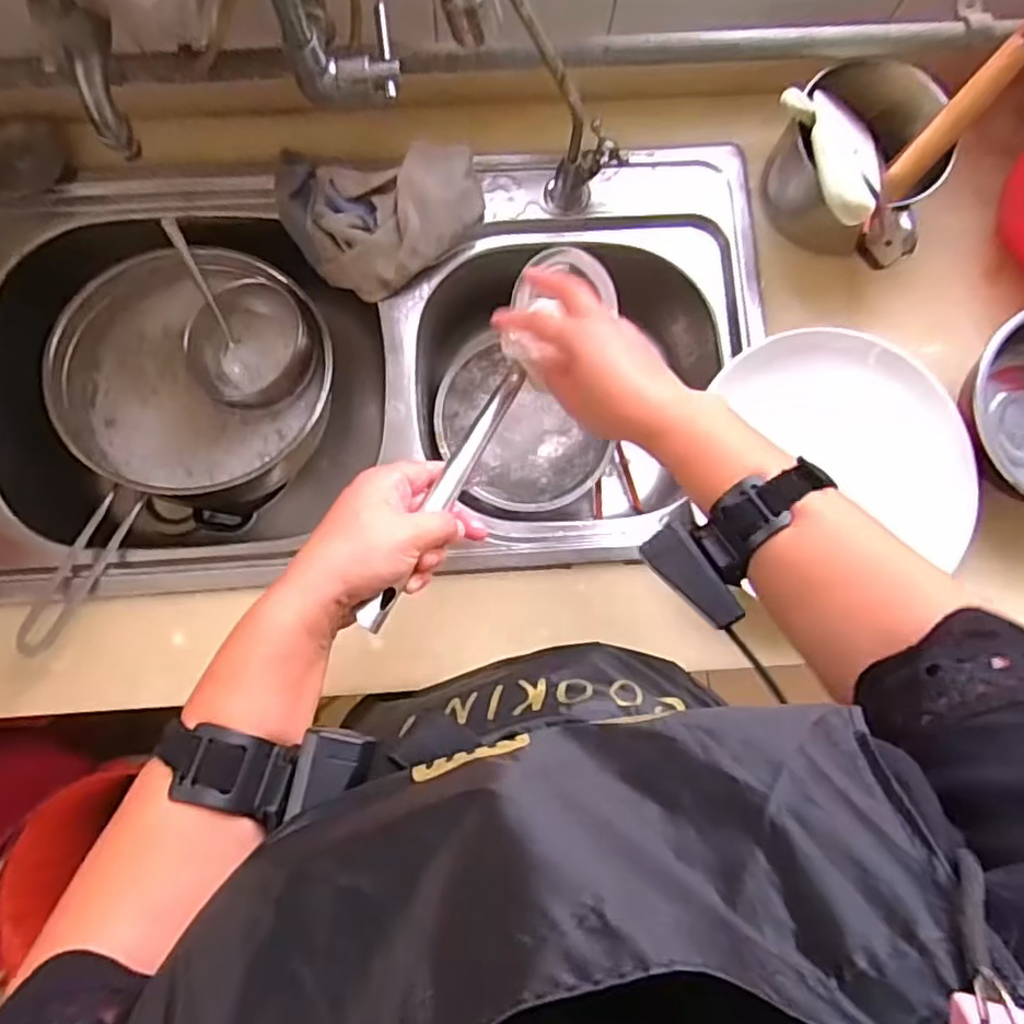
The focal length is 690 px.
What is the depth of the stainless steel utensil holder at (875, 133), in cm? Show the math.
Opposite edges: (873, 59), (873, 268)
Physical size ≈ 18.6 cm
Size in pixels = 268 − 59 = 209 px
Depth = focal length × physical size ÷ size in pixels = 690 × 18.6 ÷ 209 = 61.4 cm
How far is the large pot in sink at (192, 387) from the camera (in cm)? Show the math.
Opposite edges: (41, 378), (333, 378)
Physical size ≈ 28.9 cm
Size in pixels = 333 − 41 = 292 px
Depth = focal length × physical size ÷ size in pixels = 690 × 28.9 ÷ 292 = 68.3 cm
